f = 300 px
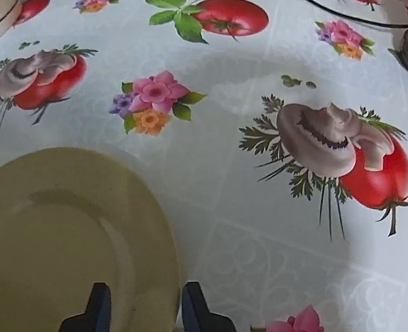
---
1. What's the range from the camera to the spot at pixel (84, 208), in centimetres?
approx. 15 cm
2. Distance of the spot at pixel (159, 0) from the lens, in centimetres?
approx. 26 cm
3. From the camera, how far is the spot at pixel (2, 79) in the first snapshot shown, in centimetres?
approx. 22 cm
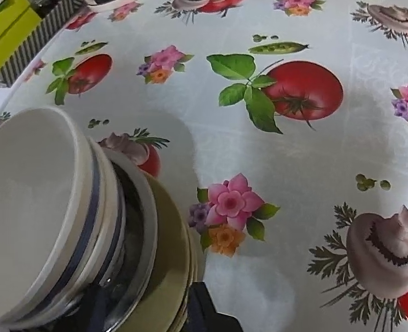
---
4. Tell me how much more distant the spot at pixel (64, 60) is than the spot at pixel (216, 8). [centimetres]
approx. 5 cm
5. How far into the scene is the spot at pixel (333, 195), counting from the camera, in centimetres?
approx. 19 cm
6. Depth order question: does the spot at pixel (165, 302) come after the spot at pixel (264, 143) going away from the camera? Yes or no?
no
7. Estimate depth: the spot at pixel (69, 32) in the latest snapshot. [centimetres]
approx. 42 cm
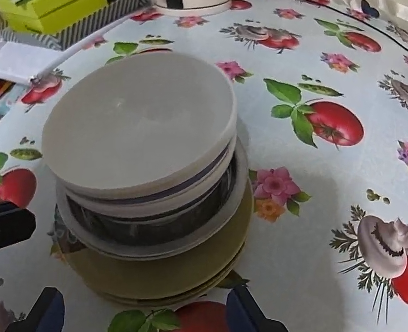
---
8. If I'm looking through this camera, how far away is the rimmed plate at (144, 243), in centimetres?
approx. 16 cm
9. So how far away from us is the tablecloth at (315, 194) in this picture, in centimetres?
approx. 25 cm
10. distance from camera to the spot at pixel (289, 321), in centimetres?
approx. 18 cm
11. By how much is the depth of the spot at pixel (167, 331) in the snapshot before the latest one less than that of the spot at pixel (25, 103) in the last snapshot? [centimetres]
22 cm
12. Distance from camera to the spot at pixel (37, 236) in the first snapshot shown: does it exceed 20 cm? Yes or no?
no
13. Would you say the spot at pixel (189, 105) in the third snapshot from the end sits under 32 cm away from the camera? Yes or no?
yes
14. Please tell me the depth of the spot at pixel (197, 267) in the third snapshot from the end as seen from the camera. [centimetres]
approx. 15 cm
